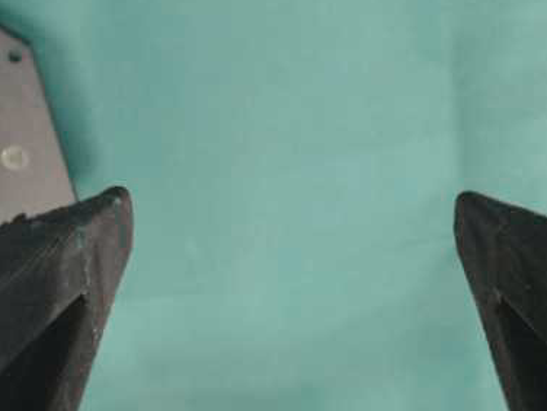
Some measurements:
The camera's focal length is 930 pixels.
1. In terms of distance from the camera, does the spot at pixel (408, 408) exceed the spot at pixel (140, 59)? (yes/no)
Yes
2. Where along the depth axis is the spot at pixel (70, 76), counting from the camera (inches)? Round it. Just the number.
16
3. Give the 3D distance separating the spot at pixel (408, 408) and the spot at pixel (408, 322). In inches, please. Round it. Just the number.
2
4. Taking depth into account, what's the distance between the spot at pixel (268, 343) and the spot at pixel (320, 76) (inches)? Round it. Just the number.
6
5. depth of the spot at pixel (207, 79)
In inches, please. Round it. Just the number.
16
